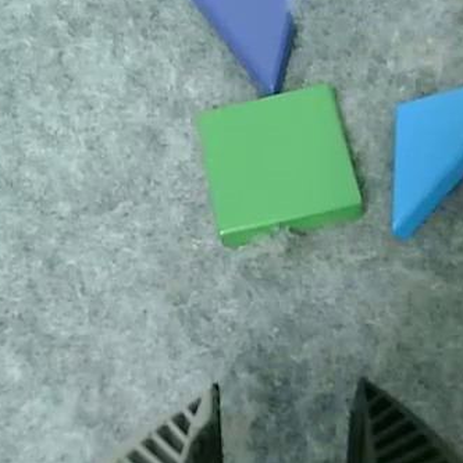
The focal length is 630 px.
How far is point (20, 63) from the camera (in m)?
0.179
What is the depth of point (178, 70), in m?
0.174
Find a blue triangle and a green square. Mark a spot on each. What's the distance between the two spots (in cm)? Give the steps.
Blue triangle: pixel (447, 130), depth ≈ 14.7 cm
Green square: pixel (277, 153), depth ≈ 15.5 cm
Difference across the image ≈ 4.0 cm
Depth difference = 15.5 - 14.7 = 0.8 cm
Straight-line distance = sqrt(difference across the image^2 + depth difference^2) = sqrt(4.0^2 + 0.8^2) = 4.1 cm
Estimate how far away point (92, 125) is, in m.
0.172
